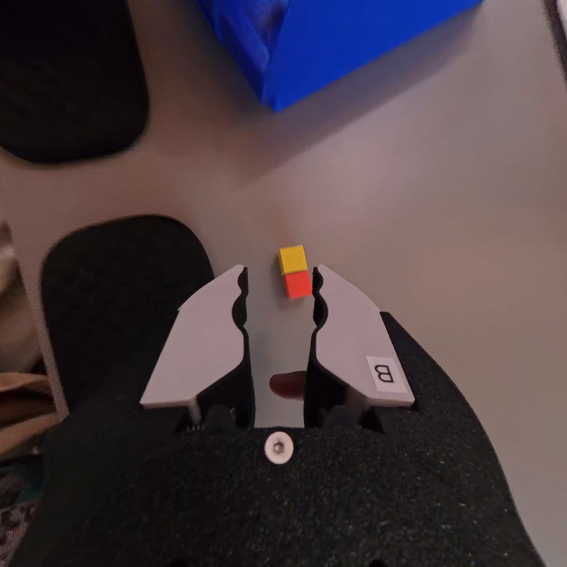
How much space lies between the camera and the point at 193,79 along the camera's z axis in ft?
0.704

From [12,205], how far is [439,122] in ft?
1.288

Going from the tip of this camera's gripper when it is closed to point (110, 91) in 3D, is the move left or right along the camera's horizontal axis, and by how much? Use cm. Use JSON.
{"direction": "left", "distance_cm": 14.0}

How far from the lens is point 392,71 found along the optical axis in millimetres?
236

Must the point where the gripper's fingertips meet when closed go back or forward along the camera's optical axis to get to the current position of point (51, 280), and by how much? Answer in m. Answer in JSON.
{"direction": "forward", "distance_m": 0.035}

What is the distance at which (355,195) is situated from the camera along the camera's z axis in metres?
0.227

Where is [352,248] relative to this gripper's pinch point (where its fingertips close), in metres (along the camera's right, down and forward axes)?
(0.067, -0.024, 0.080)

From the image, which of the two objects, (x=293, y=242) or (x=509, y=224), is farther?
(x=509, y=224)

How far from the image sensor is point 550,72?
0.256 m

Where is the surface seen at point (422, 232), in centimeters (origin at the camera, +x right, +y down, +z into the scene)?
(13.6, -5.0, 23.3)

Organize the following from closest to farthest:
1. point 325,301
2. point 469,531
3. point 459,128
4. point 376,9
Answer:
point 469,531 < point 325,301 < point 376,9 < point 459,128

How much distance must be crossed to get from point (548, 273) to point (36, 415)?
51.2 cm

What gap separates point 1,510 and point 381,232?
427 millimetres

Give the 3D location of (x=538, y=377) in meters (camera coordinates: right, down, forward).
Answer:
(0.254, 0.094, 0.237)

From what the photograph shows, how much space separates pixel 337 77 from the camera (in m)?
0.225

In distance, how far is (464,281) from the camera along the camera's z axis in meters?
0.235

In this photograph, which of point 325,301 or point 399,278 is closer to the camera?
point 325,301

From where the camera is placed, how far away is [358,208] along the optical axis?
0.227m

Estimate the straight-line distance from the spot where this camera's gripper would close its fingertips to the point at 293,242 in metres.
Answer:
0.081

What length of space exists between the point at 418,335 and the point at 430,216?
0.117 meters

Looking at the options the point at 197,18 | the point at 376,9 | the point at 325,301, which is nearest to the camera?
the point at 325,301

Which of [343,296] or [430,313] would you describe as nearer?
[343,296]

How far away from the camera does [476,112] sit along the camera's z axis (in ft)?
0.803

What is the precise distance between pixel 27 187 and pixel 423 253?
1.155ft

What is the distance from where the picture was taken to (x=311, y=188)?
223mm

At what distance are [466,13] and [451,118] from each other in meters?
0.116

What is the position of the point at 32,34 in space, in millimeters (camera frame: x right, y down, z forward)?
(-195, -194, 185)
